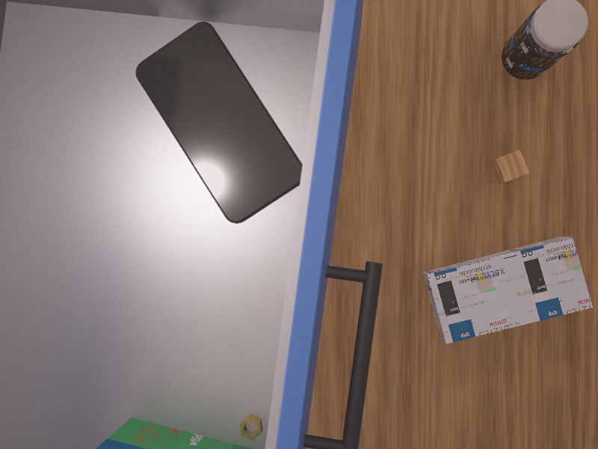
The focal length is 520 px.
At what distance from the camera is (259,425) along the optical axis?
41.0cm

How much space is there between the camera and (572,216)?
0.726 metres

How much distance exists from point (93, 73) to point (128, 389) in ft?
0.865

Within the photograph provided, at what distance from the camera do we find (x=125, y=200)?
43.1 centimetres

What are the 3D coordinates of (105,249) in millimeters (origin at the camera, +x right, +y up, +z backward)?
(-160, -21, -432)

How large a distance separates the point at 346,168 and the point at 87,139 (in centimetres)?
40.4

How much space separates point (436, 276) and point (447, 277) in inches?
0.59

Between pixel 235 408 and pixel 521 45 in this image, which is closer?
pixel 235 408

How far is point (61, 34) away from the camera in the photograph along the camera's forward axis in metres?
0.437

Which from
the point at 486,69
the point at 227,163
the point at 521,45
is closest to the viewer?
the point at 227,163

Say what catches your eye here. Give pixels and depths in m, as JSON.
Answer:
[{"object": "jar", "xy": [544, 38], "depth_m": 0.611}, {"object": "cube", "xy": [508, 167], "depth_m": 0.702}, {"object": "nut", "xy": [247, 432], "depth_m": 0.415}, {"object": "box", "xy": [507, 289], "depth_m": 0.694}]

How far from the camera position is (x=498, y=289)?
69.5 centimetres

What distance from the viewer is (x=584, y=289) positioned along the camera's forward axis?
2.250ft

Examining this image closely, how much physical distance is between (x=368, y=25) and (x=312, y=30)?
0.375m

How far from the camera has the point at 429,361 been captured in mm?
741

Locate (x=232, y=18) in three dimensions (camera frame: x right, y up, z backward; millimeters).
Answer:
(-52, 163, -412)

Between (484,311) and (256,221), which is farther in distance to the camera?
(484,311)

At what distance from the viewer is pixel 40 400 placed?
1.427ft
